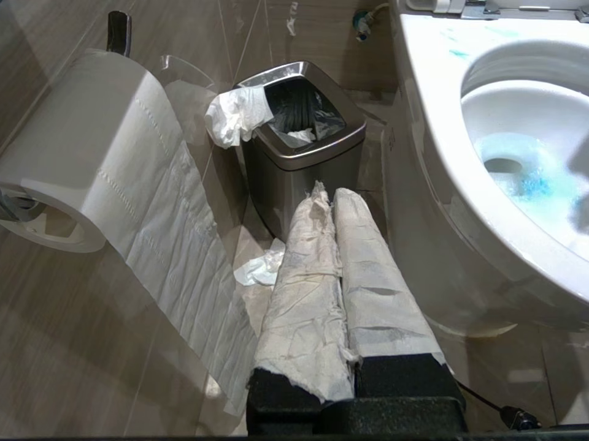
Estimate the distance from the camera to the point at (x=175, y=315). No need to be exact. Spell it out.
Thirty-one centimetres.
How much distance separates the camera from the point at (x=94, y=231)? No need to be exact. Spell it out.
Twenty centimetres.
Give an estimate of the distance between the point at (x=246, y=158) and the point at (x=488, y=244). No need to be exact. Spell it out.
Forty-five centimetres.
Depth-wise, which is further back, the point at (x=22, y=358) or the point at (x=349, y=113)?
The point at (x=349, y=113).
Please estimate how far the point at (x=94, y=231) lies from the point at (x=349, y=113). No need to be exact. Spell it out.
Fifty-five centimetres.
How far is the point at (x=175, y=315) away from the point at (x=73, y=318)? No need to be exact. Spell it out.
Nine centimetres.
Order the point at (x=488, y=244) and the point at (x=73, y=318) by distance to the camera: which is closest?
The point at (x=73, y=318).
